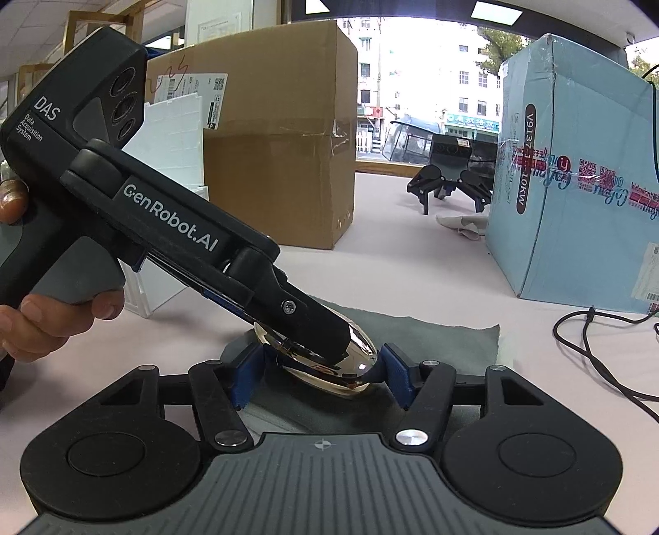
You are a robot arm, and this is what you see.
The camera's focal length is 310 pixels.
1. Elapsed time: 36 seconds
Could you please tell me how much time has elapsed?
The elapsed time is 36 seconds.
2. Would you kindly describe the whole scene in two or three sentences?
A light-coloured table holds a brown cardboard box, a light blue box, a dark grey cloth and a black cable. In the foreground, a black gripper is near a shiny gold item, and a person's hand holds a black device from the left. Behind the table, a large opening shows a bright street with a pale building.
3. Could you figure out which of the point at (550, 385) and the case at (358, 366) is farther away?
point at (550, 385)
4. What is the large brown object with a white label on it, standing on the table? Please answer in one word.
Box
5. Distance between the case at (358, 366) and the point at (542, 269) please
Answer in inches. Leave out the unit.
9.8
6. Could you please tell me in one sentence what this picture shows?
A black gripper is at the front of a light-coloured table while a hand holds a black handheld device over a shiny gold object, with boxes in the background.
